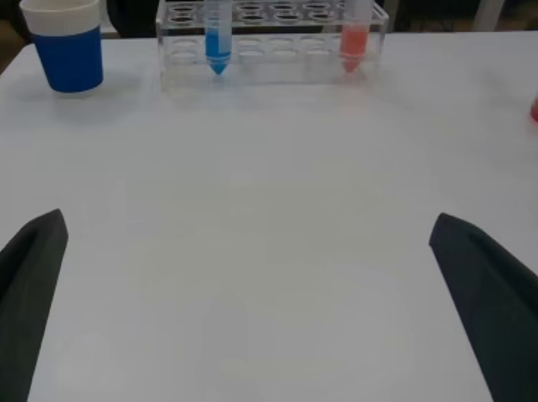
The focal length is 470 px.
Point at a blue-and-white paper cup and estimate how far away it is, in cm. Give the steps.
Pixel: (60, 12)
Endpoints: (34, 42), (99, 40)
Span in the image = sqrt((99 - 34)**2 + (42 - 40)**2) = 65 px
True span ~ 6.4 cm
Distance from the camera = focal length * true span / span in the image = 470 * 6.4 / 65 = 46.3 cm
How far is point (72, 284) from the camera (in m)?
0.302
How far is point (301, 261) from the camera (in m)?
0.316
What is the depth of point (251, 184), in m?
0.382
